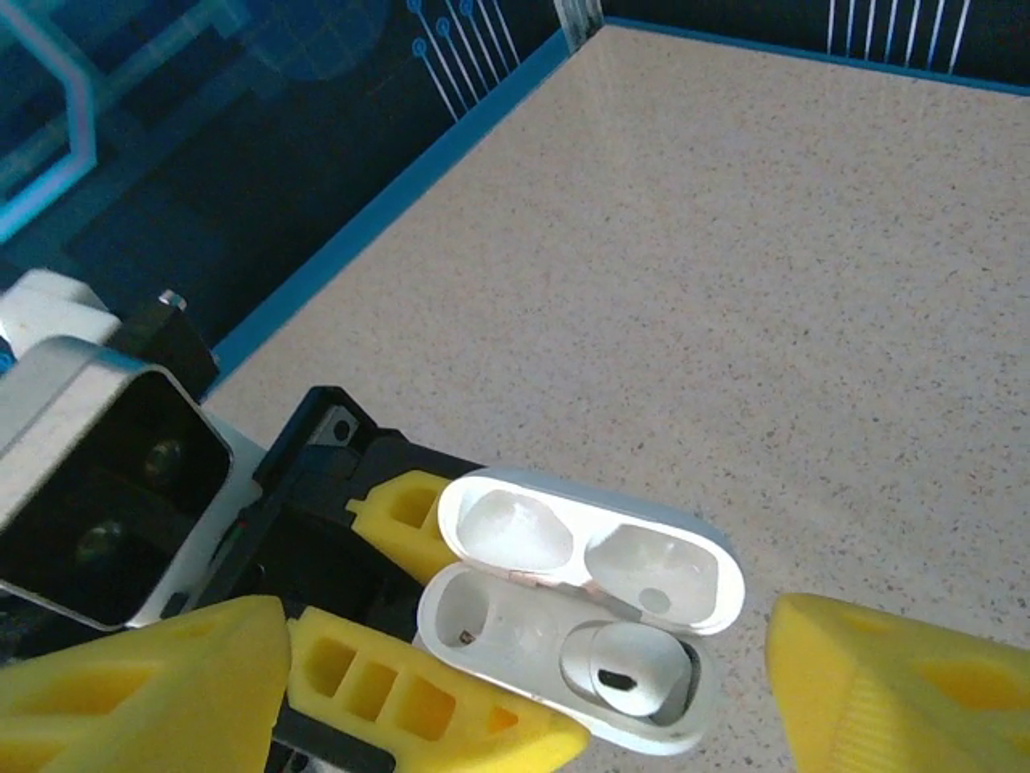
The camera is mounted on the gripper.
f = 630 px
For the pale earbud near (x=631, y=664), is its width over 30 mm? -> No.
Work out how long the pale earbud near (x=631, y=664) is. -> 24 mm.
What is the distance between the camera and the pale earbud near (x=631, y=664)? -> 111 mm.
